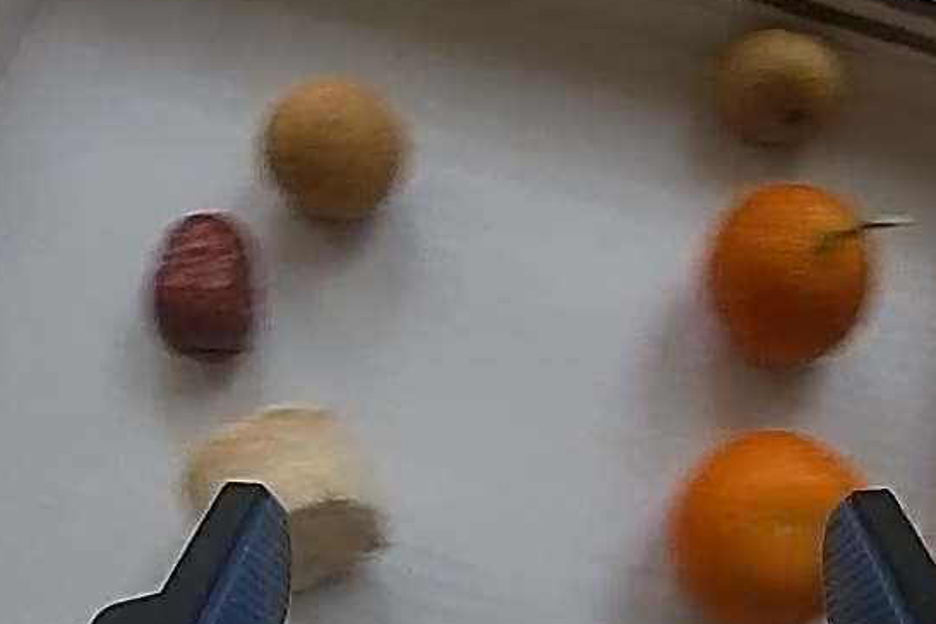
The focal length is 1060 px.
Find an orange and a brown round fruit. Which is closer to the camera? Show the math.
Orange: pixel (751, 511), depth ≈ 15.9 cm
Brown round fruit: pixel (331, 139), depth ≈ 18.9 cm
Comparison: 15.9 < 18.9
Closer: orange
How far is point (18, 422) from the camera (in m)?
0.184
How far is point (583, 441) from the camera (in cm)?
19.0
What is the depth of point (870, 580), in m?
0.101
